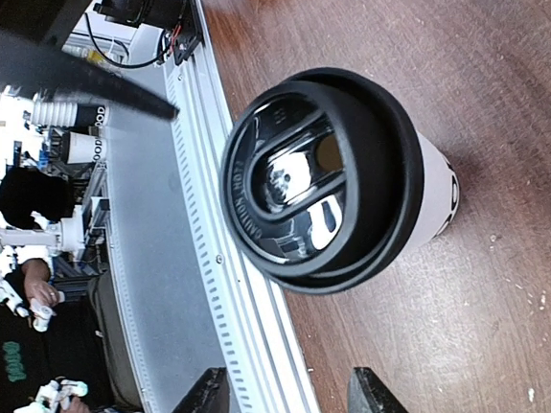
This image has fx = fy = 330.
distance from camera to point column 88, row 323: 0.826 meters
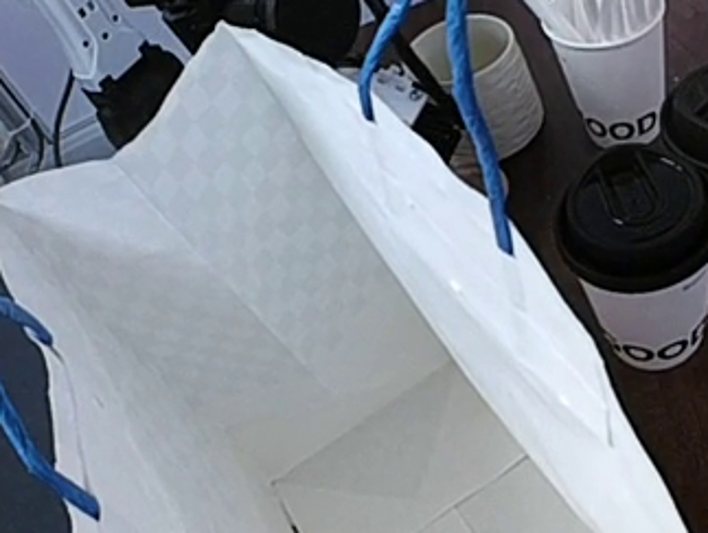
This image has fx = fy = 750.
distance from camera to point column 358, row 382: 0.436 meters
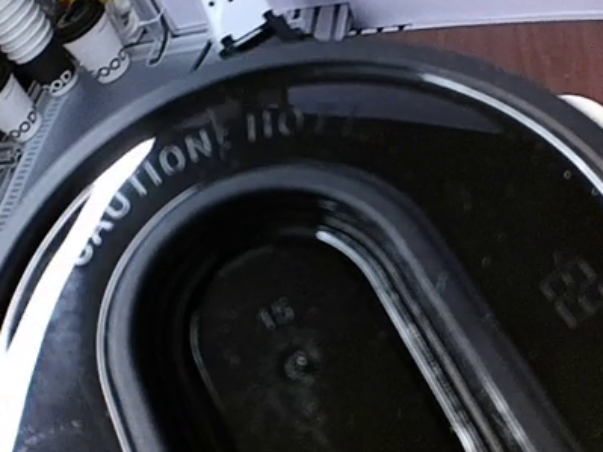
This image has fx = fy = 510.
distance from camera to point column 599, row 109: 0.382 meters
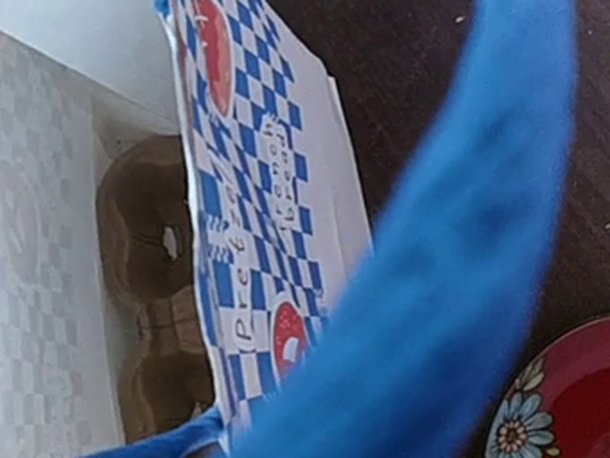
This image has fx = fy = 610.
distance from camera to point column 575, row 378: 0.316 meters
